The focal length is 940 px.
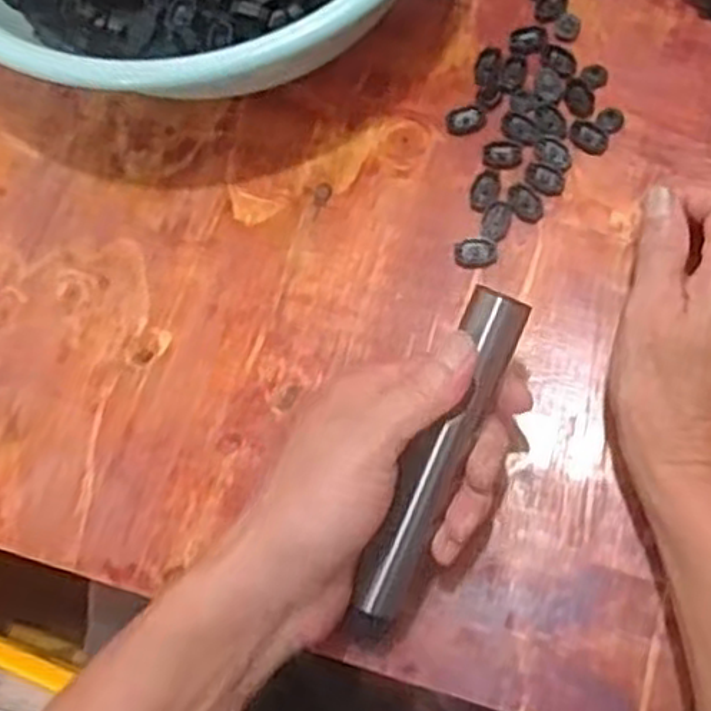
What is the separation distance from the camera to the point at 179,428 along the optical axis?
486 mm

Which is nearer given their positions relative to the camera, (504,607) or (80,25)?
(504,607)

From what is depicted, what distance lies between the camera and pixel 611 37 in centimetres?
49.7

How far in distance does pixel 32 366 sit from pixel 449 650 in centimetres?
25.2

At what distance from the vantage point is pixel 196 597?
36.6 cm

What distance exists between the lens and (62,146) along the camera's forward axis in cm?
54.1

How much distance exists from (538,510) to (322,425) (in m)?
0.129

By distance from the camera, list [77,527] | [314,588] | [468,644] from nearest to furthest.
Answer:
[314,588] < [468,644] < [77,527]

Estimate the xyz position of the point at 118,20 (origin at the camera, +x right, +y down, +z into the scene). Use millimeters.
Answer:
(-130, -185, 518)

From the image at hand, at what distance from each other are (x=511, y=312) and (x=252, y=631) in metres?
0.157

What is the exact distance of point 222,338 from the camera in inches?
19.41

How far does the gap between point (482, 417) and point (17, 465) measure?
0.238m

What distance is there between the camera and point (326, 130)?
1.679 feet

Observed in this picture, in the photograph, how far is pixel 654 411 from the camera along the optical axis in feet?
1.267

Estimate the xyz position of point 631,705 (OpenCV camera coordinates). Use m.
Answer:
(0.121, 0.151, 0.418)

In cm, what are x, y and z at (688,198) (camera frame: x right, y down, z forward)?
(15.3, -7.2, 41.2)

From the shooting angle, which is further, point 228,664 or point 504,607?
point 504,607

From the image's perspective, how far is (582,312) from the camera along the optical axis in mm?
462

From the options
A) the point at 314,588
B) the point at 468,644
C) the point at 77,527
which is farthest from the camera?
the point at 77,527

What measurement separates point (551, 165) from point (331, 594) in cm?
24.2

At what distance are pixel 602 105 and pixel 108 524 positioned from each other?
1.077 feet

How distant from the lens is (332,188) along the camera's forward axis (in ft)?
1.651
